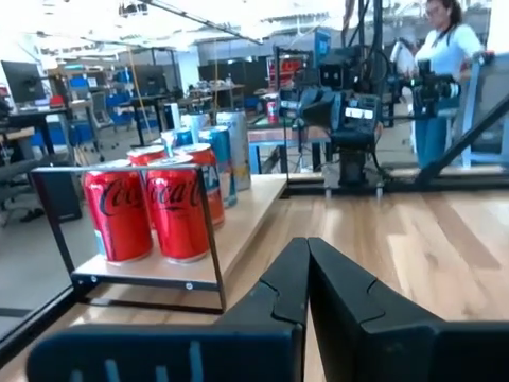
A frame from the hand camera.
Which arrow key, left or right, moves a cursor on this image from the red can at (112, 187) toward the blue can at (214, 136)?
=> Right
Which edge should a side-to-side scan start from, left or right, if the blue can at (214, 136) is meant to come after the red can at (112, 187)?
=> Left
